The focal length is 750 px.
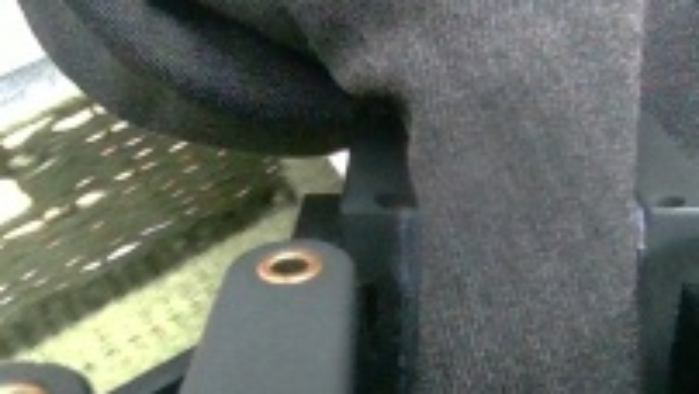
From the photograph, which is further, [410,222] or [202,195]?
[202,195]

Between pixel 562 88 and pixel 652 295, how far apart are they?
0.026m

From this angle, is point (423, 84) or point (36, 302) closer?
point (423, 84)

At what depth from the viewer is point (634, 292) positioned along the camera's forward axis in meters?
0.081

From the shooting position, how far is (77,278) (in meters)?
0.288

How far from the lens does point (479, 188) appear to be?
0.083 meters

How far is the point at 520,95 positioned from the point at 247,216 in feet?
0.738

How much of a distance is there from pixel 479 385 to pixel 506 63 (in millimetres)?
36

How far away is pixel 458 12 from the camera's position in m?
0.083

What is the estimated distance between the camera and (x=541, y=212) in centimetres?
8.1

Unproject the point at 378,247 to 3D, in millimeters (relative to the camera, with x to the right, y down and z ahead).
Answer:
(4, 6, 84)

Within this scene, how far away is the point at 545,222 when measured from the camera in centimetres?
8.1

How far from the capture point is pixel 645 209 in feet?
0.269

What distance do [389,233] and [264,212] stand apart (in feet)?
0.716

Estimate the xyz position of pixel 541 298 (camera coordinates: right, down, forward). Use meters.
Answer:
(0.021, 0.011, 0.080)

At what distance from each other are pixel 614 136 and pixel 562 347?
24 mm

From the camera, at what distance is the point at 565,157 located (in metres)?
0.081

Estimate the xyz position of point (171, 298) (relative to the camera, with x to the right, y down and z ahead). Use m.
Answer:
(-0.062, 0.037, 0.277)

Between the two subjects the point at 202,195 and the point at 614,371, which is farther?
the point at 202,195

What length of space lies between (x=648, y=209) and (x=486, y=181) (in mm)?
19

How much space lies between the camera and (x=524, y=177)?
81 millimetres
